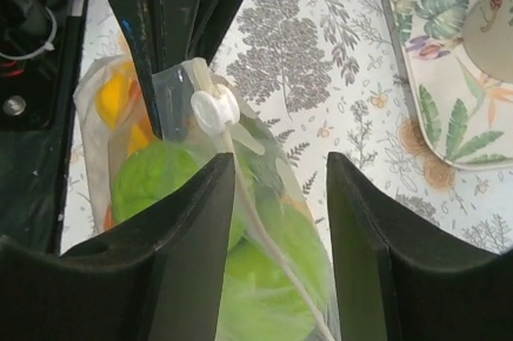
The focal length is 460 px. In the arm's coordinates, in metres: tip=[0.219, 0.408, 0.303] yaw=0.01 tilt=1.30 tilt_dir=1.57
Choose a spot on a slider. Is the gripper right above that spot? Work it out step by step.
Slider: at (211, 108)
Going straight down, the gripper lands at: (267, 257)
Error right in the picture ≈ -0.023 m
Error up in the picture ≈ 0.018 m
Picture right, in the arm's axes = (cos(yaw), sin(yaw)) = (cos(0.01), sin(0.01)) = (1.000, 0.010)
Picture up, in the arm's axes = (-sin(yaw), cos(yaw)) = (-0.010, 1.000)
Move = error right * picture right + error up * picture up = -0.023 * (1.000, 0.010) + 0.018 * (-0.010, 1.000) = (-0.023, 0.018) m
Target = tip + move = (0.219, 0.408) + (-0.023, 0.018) = (0.196, 0.426) m
Length of the move = sqrt((-0.023)^2 + 0.018^2) = 0.029 m
Lined up (within 0.02 m)? 0.029 >= 0.02, so no
